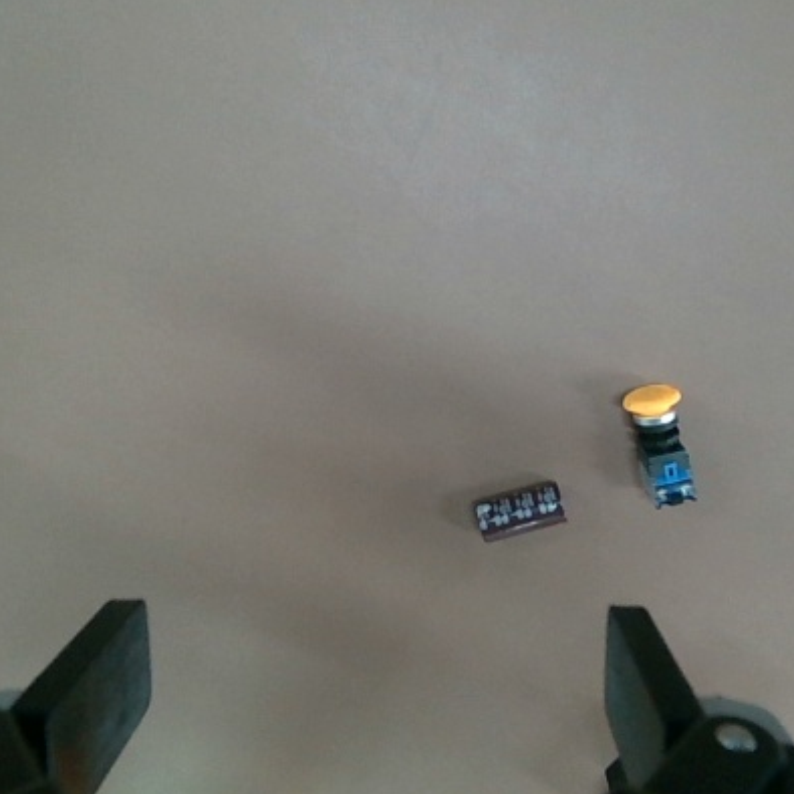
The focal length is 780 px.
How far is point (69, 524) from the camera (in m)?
0.59
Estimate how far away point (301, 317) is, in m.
0.56
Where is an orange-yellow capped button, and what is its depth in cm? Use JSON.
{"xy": [657, 442], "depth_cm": 53.6}
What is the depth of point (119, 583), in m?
0.60
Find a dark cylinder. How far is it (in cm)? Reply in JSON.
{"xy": [518, 508], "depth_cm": 55.1}
